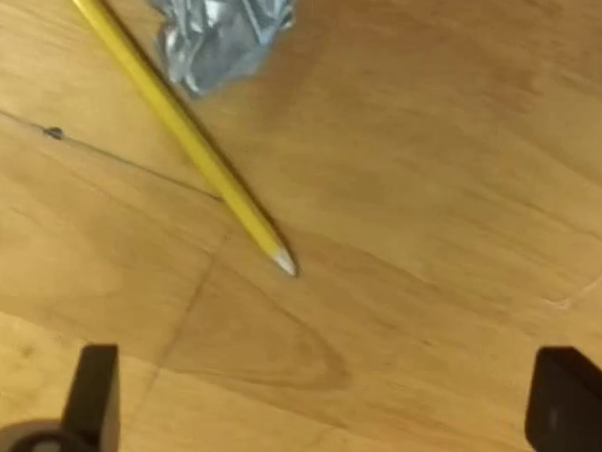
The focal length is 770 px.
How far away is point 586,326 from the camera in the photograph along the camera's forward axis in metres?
0.304

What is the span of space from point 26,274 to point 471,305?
0.535 feet

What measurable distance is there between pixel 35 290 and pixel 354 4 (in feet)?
0.483

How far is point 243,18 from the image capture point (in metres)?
0.214

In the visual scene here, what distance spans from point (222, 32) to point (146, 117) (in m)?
0.045

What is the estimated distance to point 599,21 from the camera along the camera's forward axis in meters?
0.251

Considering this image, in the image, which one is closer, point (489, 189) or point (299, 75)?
point (299, 75)

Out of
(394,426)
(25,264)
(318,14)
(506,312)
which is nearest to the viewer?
(318,14)

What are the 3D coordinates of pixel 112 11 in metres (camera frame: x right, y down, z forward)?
(-0.057, -0.065, 0.231)

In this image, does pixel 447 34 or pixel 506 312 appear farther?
pixel 506 312

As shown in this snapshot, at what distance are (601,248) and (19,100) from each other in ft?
0.674

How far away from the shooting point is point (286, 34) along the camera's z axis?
241 mm

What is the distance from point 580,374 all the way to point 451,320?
0.145m

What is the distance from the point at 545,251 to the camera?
0.940ft

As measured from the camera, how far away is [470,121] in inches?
10.27

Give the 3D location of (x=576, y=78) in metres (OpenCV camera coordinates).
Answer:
(0.084, -0.045, 0.258)

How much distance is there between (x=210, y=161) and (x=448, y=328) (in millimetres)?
113

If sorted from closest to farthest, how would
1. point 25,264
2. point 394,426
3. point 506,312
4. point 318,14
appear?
point 318,14
point 25,264
point 506,312
point 394,426

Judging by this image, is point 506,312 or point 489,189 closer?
point 489,189

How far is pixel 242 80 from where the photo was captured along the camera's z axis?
0.246m

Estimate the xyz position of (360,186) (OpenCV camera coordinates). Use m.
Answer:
(0.019, -0.013, 0.267)

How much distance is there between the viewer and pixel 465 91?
0.256 m

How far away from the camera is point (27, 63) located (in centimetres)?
23.5
